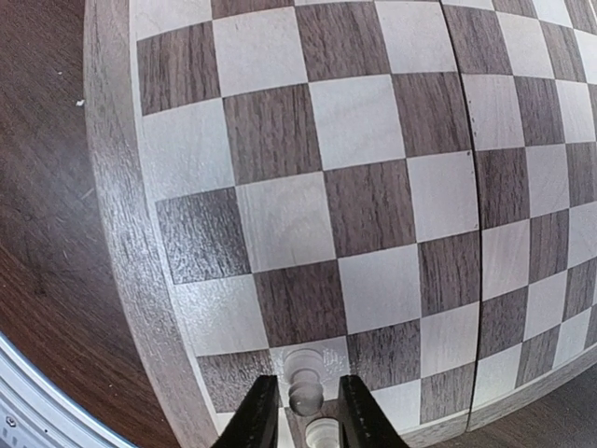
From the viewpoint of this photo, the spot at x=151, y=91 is 0.10 m away.
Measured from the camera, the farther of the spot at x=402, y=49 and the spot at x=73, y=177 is the spot at x=73, y=177.
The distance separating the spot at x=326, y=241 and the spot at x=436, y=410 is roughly 0.10 m.
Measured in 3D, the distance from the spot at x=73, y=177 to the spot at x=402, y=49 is 0.15 m.
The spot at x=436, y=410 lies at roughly 0.12 m from the camera.
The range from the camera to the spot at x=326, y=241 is 0.11 m.
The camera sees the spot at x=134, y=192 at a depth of 0.10 m.
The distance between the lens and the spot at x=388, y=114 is 0.10 m.
